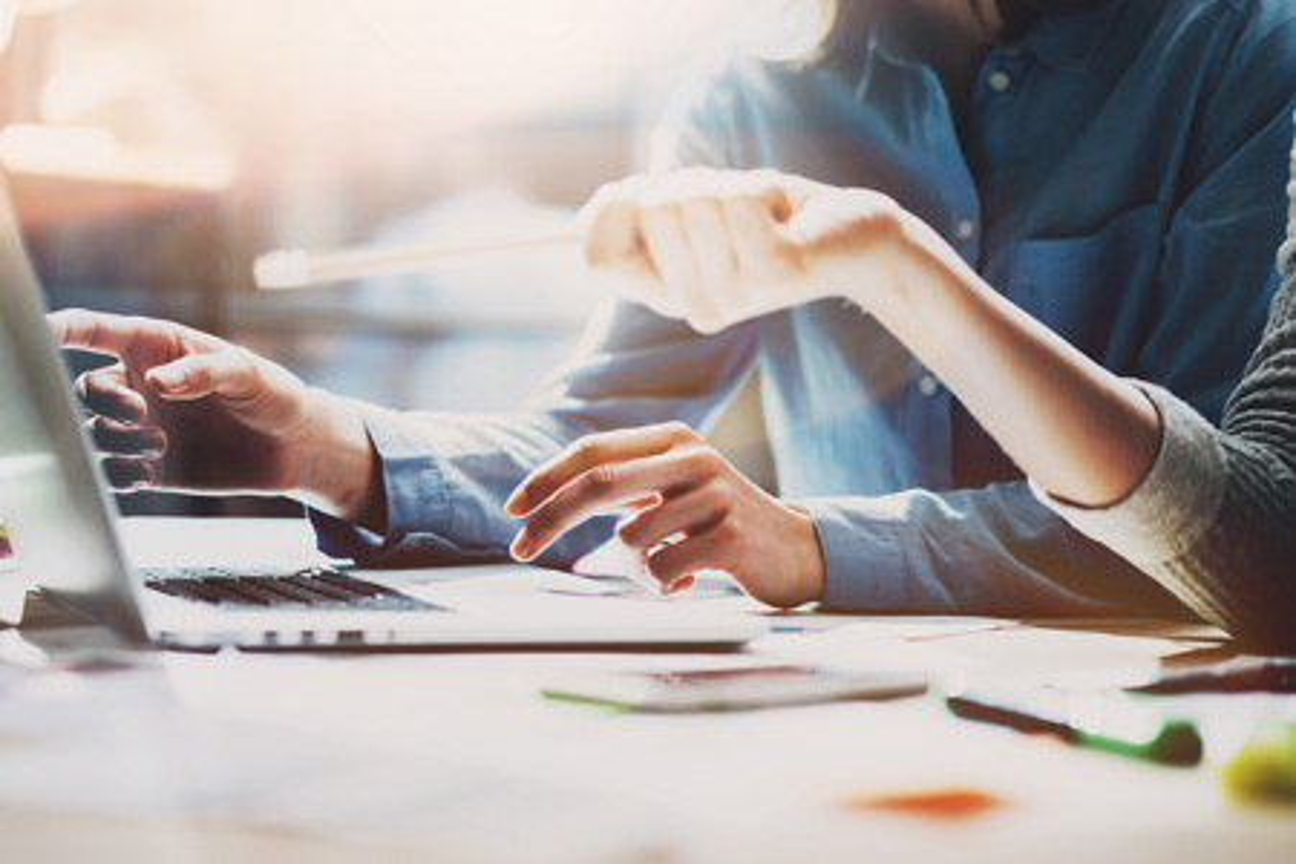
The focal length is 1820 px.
the laptop keyboard z-depth (inches): 30
the smartphone span (inches): 5
estimated depth of the smartphone (inches): 23
the white pencil distance from lens (inches): 29
